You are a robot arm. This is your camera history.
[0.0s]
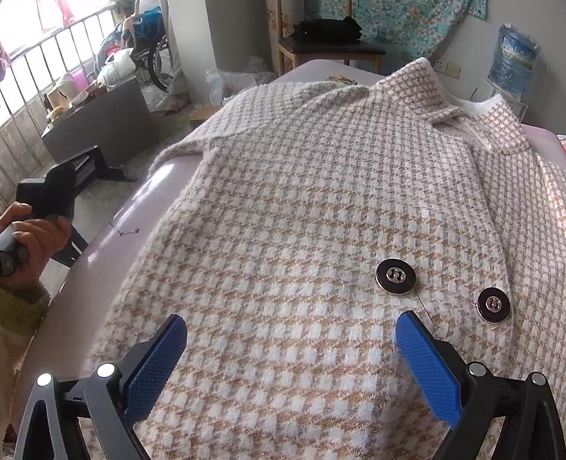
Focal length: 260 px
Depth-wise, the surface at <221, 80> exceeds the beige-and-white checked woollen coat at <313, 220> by 960mm.
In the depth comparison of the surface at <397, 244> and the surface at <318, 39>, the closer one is the surface at <397, 244>.
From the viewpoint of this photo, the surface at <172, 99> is 1381mm away.
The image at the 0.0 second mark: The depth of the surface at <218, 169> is 224mm.
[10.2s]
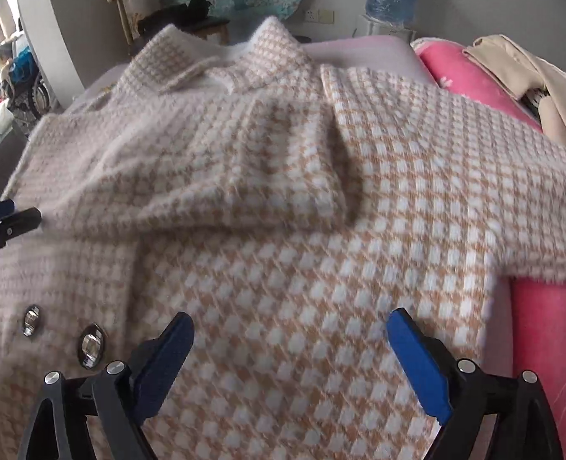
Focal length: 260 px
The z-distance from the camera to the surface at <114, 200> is 136mm.
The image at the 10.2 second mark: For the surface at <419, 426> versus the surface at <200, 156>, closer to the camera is the surface at <419, 426>.
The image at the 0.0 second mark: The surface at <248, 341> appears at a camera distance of 139mm.
